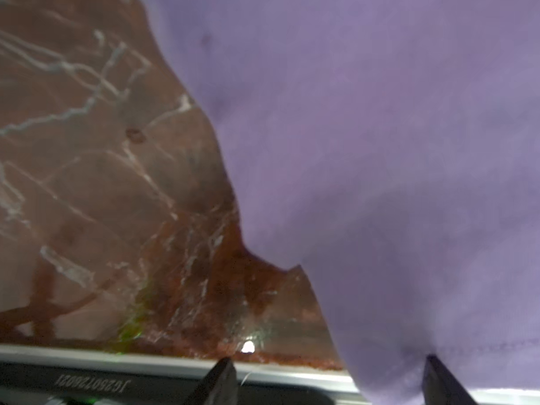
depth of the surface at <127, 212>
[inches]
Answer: 3 in
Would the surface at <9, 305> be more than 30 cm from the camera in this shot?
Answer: no
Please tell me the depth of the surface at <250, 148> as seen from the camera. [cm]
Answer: 7 cm
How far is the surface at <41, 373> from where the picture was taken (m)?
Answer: 0.15 m
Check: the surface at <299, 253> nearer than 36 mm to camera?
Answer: no
